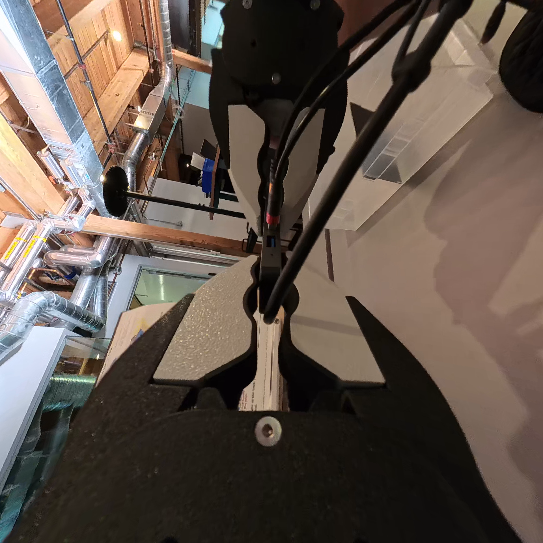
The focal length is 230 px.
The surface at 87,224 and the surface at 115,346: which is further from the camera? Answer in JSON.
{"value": "surface at 87,224"}
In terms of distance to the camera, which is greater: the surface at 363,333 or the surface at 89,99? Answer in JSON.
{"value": "surface at 89,99"}
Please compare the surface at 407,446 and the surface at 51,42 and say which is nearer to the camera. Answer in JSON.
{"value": "surface at 407,446"}
